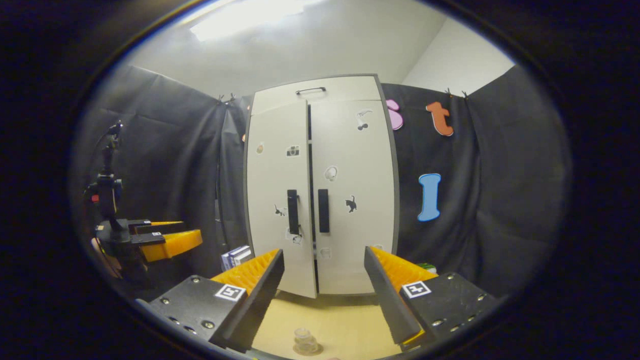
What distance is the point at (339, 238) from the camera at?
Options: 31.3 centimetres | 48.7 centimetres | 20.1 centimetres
48.7 centimetres
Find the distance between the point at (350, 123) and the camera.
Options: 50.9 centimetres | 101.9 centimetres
50.9 centimetres
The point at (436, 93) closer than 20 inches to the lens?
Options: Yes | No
No
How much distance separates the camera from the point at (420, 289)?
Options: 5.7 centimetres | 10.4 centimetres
5.7 centimetres
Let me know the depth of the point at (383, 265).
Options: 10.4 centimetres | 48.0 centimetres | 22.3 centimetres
10.4 centimetres
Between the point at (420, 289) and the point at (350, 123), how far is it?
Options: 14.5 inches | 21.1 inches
21.1 inches
